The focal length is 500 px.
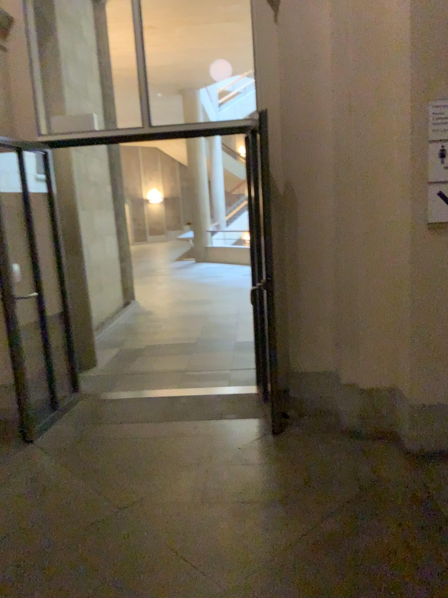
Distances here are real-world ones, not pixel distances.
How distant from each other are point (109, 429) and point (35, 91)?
8.95ft

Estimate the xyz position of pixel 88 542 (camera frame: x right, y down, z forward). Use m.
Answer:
(-0.66, 1.18, 2.42)

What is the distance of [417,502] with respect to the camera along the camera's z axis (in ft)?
8.38

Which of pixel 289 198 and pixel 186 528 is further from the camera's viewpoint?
pixel 289 198

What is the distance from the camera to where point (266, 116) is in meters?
3.14

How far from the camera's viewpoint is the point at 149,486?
2867mm

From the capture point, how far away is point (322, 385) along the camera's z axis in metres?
3.65

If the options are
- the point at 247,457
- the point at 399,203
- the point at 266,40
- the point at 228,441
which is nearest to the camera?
the point at 399,203

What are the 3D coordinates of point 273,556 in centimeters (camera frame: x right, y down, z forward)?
(22, 116, 224)

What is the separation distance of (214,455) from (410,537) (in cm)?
127

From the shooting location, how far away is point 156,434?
11.6ft

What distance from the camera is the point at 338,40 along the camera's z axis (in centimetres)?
303

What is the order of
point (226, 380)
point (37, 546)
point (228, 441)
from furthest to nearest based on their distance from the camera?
point (226, 380) > point (228, 441) > point (37, 546)

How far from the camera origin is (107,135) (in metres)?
4.02

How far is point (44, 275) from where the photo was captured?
4031 millimetres

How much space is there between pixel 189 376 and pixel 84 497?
76.7 inches

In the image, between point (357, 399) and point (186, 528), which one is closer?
point (186, 528)

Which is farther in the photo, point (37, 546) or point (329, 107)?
point (329, 107)

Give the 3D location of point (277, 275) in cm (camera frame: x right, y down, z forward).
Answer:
(38, -15, 358)

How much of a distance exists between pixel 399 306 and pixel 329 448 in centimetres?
99

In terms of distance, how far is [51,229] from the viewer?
163 inches

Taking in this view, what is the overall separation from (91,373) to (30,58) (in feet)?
9.11

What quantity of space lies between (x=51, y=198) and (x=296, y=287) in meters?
2.14
